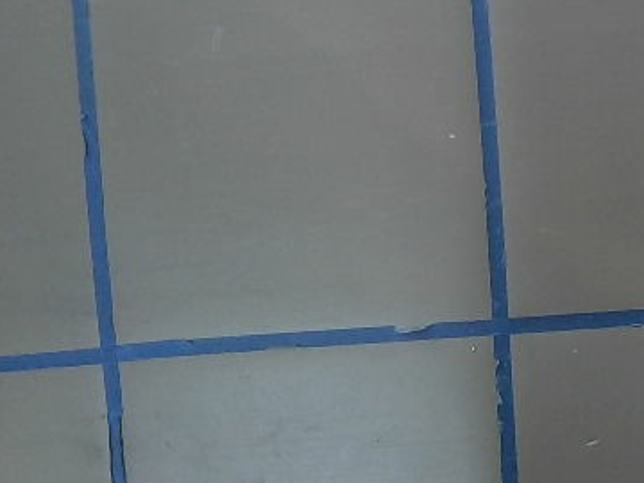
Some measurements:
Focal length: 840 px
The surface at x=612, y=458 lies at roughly 47.2 cm from the camera.
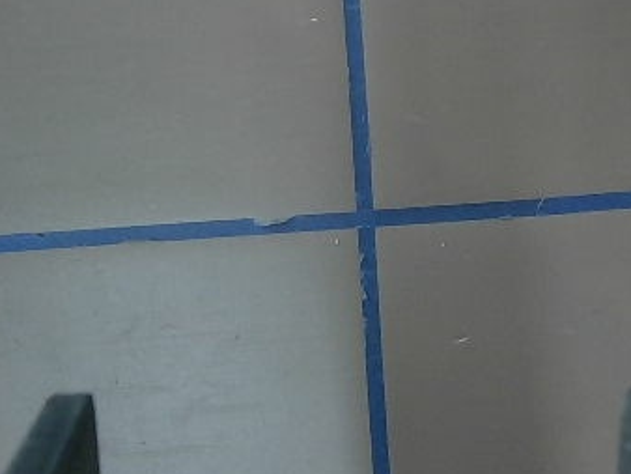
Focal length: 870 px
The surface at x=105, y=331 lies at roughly 50.5 cm from the camera.
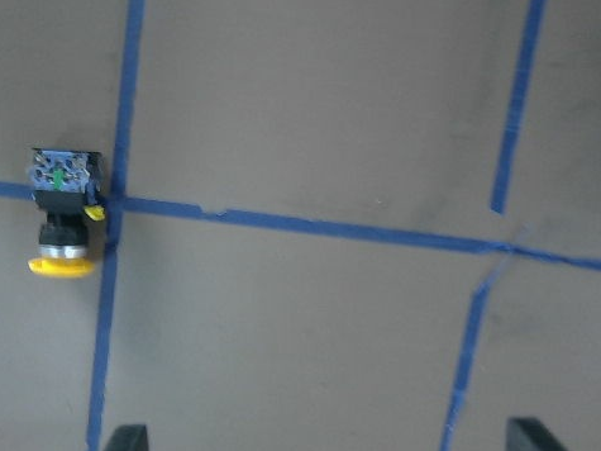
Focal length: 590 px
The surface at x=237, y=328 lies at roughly 38.9 cm from the camera.
